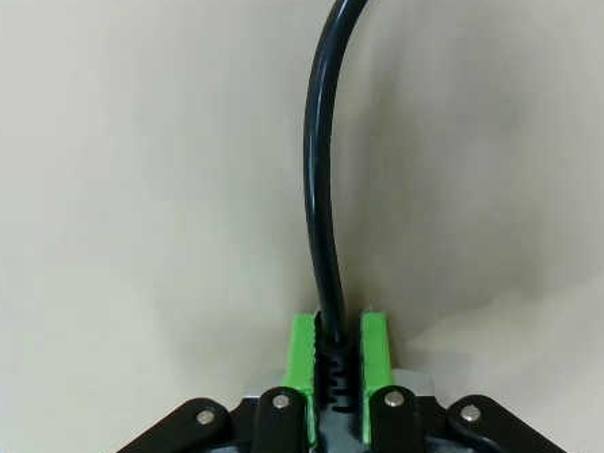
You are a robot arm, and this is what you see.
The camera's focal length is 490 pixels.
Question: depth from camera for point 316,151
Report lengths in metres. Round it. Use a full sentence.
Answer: The camera sees point 316,151 at a depth of 0.13 m.

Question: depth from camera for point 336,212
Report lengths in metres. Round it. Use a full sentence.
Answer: The camera sees point 336,212 at a depth of 0.15 m.

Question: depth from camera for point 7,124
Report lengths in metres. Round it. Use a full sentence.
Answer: The camera sees point 7,124 at a depth of 0.16 m.

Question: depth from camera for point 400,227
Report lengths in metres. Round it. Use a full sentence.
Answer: The camera sees point 400,227 at a depth of 0.15 m.

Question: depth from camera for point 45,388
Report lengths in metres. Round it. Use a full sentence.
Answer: The camera sees point 45,388 at a depth of 0.19 m.

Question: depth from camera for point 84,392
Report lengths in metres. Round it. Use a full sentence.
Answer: The camera sees point 84,392 at a depth of 0.19 m.

